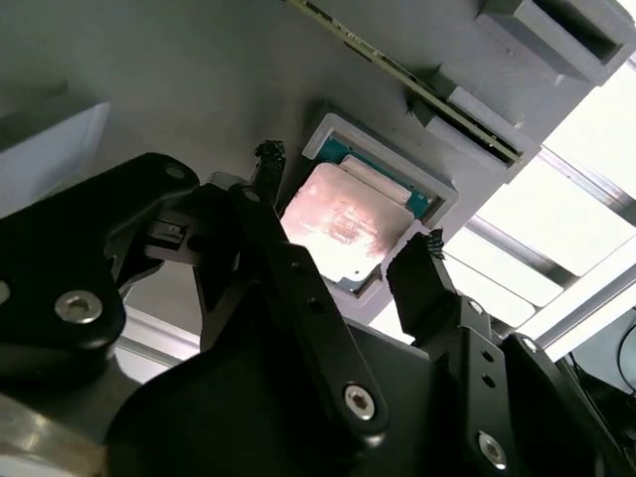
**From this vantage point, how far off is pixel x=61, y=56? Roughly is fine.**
13 centimeters

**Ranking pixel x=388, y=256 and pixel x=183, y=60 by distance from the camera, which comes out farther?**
pixel x=388, y=256

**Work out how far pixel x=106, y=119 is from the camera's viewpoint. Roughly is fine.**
15 centimeters

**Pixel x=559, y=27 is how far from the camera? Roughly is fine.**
10 centimeters

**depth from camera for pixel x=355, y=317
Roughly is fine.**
19 centimeters

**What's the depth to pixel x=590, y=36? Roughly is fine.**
11 centimeters

